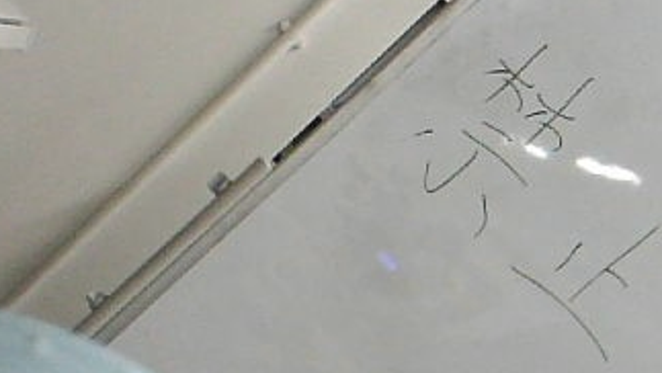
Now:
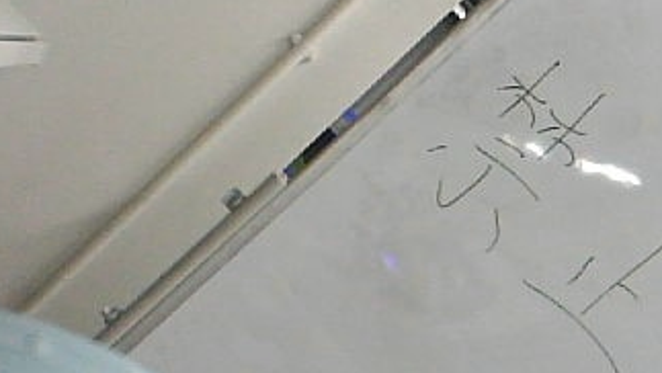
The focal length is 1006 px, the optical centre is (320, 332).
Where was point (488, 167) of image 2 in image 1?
[475, 151]
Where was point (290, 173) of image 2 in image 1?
[277, 159]
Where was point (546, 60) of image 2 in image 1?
[533, 44]
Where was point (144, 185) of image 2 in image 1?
[133, 173]
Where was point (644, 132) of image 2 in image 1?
[632, 116]
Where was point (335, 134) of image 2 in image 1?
[322, 119]
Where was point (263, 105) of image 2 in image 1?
[252, 93]
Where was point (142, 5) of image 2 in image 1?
out of view
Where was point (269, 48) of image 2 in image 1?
[258, 35]
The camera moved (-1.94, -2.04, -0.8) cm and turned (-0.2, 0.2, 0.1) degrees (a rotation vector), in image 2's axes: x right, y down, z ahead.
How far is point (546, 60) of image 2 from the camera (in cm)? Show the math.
Same point in image 1: (533, 44)
Lens distortion: small
Corrected for the turn = (533, 44) rotated by (0.2, -0.2, -0.1) degrees = (529, 40)
Parallax in y = 40 − 60 = -20 px
Pixels from centre = 40 − 332 = -292 px
Depth = (focal length × move down − pixels from centre × move ahead) ÷ parallax = (1006 × (-2.04) − (-292) × (-0.8)) ÷ (-20) = (-2052.24 − 233.6) ÷ (-20) = -2285.84 ÷ (-20) = 114.3 cm
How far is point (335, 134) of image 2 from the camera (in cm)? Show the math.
Same point in image 1: (322, 119)
Lens distortion: small
Corrected for the turn = (322, 119) rotated by (0.2, -0.2, -0.1) degrees = (318, 115)
Parallax in y = 115 − 134 = -19 px
Pixels from centre = 115 − 332 = -217 px
Depth = (focal length × move down − pixels from centre × move ahead) ÷ parallax = (1006 × (-2.04) − (-217) × (-0.8)) ÷ (-19) = (-2052.24 − 173.6) ÷ (-19) = -2225.84 ÷ (-19) = 117.1 cm
